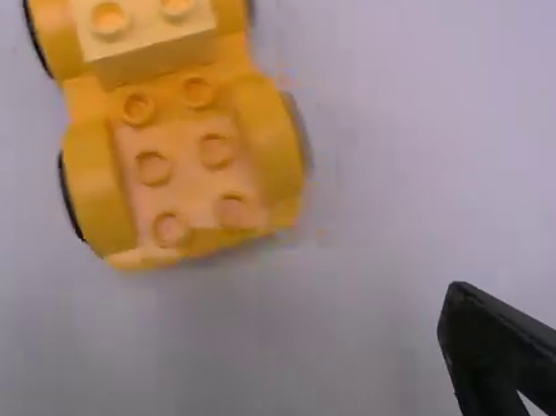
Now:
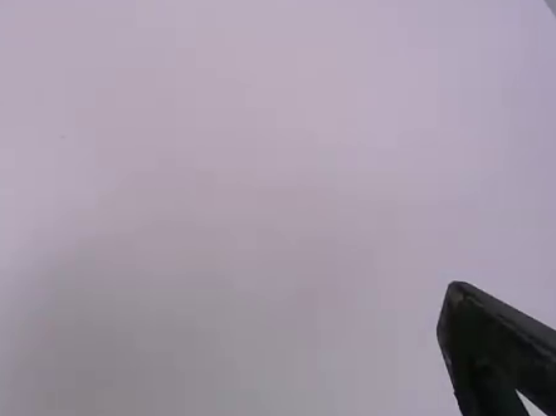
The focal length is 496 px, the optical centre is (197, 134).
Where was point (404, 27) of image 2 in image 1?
out of view
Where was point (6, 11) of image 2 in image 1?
[479, 74]
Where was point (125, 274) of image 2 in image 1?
out of view
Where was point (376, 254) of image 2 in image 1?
out of view
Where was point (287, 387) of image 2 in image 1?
out of view
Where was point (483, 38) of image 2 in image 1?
out of view
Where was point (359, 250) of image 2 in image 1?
out of view
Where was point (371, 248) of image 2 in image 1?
out of view
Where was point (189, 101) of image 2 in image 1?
out of view
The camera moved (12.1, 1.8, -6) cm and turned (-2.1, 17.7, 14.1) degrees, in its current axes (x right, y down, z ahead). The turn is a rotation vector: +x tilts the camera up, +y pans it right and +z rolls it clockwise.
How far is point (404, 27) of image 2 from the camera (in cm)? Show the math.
Match in image 1: out of view, so can't triangulate
Estimated depth ~ 28.5 cm
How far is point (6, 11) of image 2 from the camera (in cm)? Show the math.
Match in image 1: (479, 74)
Lens distortion: small
Corrected for the turn = (479, 74) rotated by (2.1, -17.7, -14.1) degrees = (282, 20)
Parallax in x = 282 - 6 = 276 px
Pixels from centre = 282 - 197 = 85 px
Depth = (focal length * move right - pixels from centre * move ahead) / parallax = (496 * 12.1 - 85 * (-6)) / 276 = (6001.6 - (-510)) / 276 = 6511.6 / 276 = 23.6 cm
